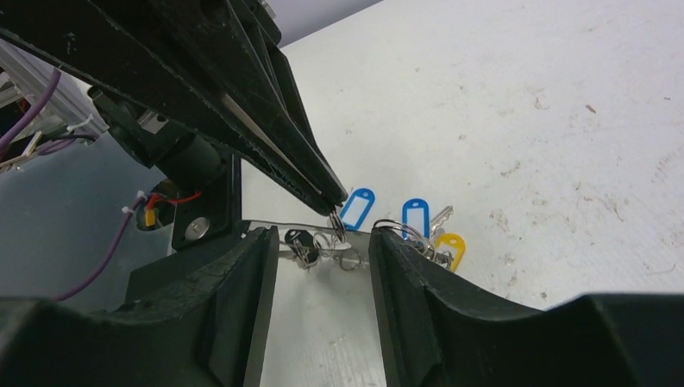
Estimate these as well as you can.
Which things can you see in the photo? Black gripper fingers, metal keys and rings, blue and yellow tags, a black mechanical device, cables and a white surface.
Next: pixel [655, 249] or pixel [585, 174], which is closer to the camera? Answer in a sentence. When pixel [655, 249] and pixel [585, 174] are compared by distance to the camera, the closer is pixel [655, 249].
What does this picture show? A robot's black gripper fingers are close to a bunch of keys with blue and yellow tags on a scuffed white surface, with another black mechanical part and some cables to the left.
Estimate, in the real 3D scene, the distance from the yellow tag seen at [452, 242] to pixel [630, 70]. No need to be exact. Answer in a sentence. distance from the yellow tag seen at [452, 242] to pixel [630, 70] is roughly 24 centimetres
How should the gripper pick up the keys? Close gently on a key or ring and lift slowly, so the loose keys and tags don't slip or snag.
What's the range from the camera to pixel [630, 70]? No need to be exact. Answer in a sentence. Looking through the camera, pixel [630, 70] is about 35 centimetres away.
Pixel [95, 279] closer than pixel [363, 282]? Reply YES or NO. NO.
